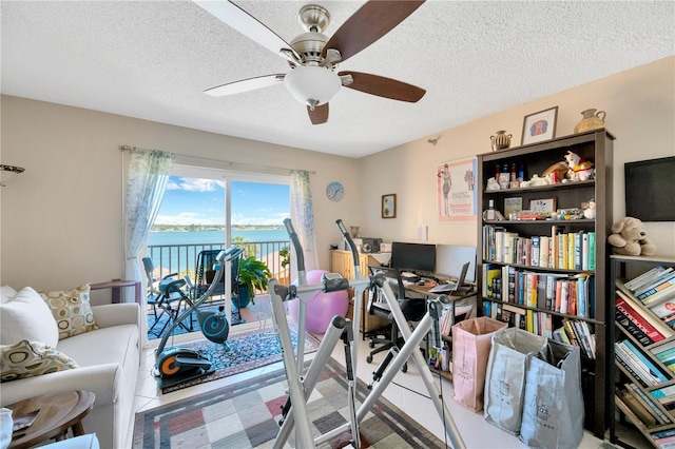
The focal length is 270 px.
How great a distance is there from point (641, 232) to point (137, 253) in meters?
4.03

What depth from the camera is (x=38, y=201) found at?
2.36m

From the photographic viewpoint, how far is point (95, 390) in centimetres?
128

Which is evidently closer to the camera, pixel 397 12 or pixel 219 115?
pixel 397 12

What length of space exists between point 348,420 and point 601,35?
282cm

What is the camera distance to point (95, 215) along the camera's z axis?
2586 mm

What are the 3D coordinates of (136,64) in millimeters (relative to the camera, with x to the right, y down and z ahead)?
(-1340, -1066, 1783)

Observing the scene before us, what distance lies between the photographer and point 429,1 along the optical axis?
127 cm

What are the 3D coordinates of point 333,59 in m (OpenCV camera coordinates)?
(-0.02, -0.75, 1.21)

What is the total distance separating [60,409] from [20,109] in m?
2.64

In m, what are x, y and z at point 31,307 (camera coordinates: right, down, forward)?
(-2.00, 0.54, 1.75)

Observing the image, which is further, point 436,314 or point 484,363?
point 484,363

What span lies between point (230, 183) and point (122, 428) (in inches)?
96.6

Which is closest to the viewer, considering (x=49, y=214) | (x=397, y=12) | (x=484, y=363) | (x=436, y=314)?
(x=397, y=12)

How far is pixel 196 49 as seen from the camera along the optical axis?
163cm

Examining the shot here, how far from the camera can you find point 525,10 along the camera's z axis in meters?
1.32

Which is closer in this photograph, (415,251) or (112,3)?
(112,3)

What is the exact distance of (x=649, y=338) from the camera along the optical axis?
5.08ft

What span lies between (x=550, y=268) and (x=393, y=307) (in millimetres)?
1363

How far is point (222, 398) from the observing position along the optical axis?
2062 millimetres

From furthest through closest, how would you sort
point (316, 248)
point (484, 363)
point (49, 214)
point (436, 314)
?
1. point (316, 248)
2. point (49, 214)
3. point (484, 363)
4. point (436, 314)

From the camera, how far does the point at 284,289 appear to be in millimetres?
1197

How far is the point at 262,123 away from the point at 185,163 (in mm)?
1003
